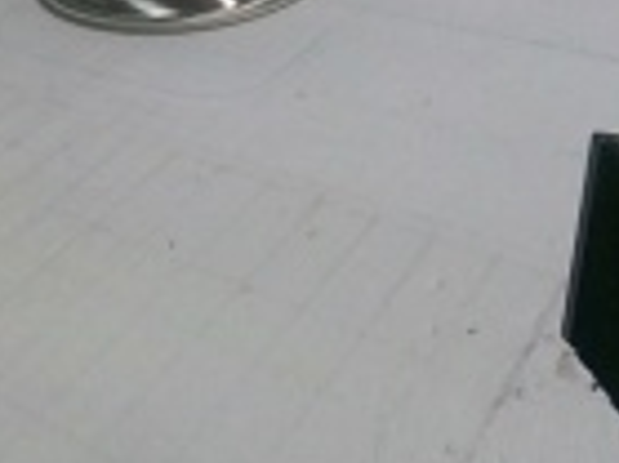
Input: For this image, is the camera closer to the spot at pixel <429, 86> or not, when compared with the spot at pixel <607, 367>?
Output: no
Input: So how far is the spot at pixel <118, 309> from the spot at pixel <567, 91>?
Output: ~192 millimetres
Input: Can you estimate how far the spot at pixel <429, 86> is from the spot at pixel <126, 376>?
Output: ~178 millimetres
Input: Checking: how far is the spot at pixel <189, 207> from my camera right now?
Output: ~322 millimetres
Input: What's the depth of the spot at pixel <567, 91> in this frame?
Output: ~378 millimetres
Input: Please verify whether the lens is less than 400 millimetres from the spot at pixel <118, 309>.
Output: yes
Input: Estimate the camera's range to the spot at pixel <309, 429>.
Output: ~253 millimetres
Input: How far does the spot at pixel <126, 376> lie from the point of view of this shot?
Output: ~264 millimetres
